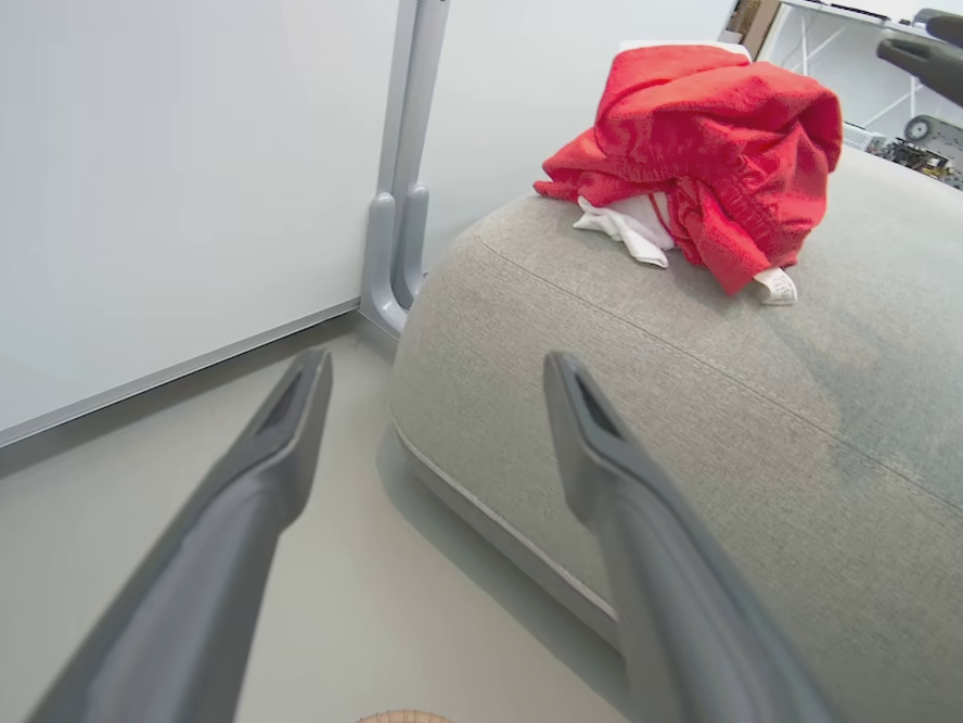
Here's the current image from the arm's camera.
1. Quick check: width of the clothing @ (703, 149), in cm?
16.4 cm
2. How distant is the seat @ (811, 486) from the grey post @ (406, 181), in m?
0.581 m
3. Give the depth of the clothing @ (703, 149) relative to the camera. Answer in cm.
34.7 cm
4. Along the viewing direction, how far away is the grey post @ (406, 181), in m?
0.731 m
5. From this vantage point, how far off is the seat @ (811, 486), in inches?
12.0 in
